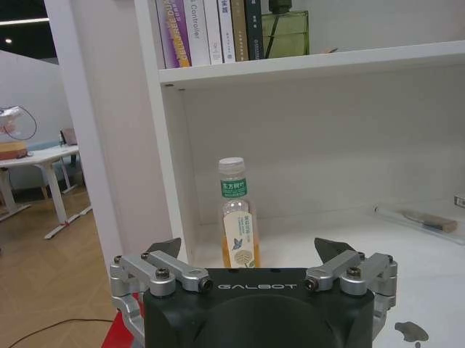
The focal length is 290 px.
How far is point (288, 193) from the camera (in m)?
0.71
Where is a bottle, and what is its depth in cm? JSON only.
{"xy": [237, 220], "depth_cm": 44.0}
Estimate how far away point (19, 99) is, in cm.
374.5
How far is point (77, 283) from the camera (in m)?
1.84
